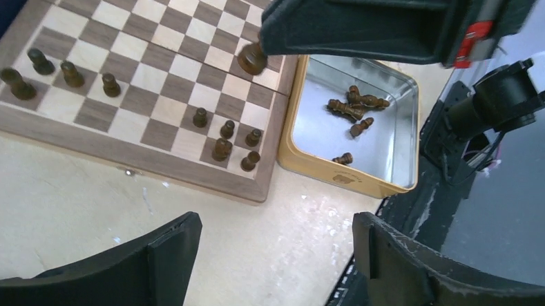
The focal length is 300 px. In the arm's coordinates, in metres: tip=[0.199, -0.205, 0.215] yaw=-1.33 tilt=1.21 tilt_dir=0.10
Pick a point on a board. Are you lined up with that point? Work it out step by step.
Board: pixel (133, 129)
Spot straight below the gripper: (222, 251)
Offset right in the image: about -0.105 m
Offset up in the image: about 0.113 m
Image right, in the arm's axes = (cos(yaw), sin(yaw)) = (cos(-1.33), sin(-1.33)) = (0.238, -0.971)
Image up, in the arm's axes = (-sin(yaw), cos(yaw)) = (0.971, 0.238)
Move = offset right * image right + offset up * image up = -0.105 * (0.238, -0.971) + 0.113 * (0.971, 0.238) = (0.085, 0.129) m
Target = tip + move = (0.199, -0.205) + (0.085, 0.129) = (0.284, -0.076) m
Length of the move = sqrt(0.085^2 + 0.129^2) = 0.154 m
Lined up (within 0.02 m)? 0.154 >= 0.02, so no
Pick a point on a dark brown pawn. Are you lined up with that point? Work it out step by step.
Dark brown pawn: pixel (251, 159)
Spot straight below the gripper: (222, 251)
Offset right in the image: about 0.015 m
Offset up in the image: about 0.090 m
Image right, in the arm's axes = (cos(yaw), sin(yaw)) = (cos(-1.33), sin(-1.33)) = (0.238, -0.971)
Image up, in the arm's axes = (-sin(yaw), cos(yaw)) = (0.971, 0.238)
Move = offset right * image right + offset up * image up = 0.015 * (0.238, -0.971) + 0.090 * (0.971, 0.238) = (0.091, 0.007) m
Target = tip + move = (0.199, -0.205) + (0.091, 0.007) = (0.290, -0.198) m
Length of the move = sqrt(0.091^2 + 0.007^2) = 0.091 m
Lined up (within 0.02 m)? 0.091 >= 0.02, so no
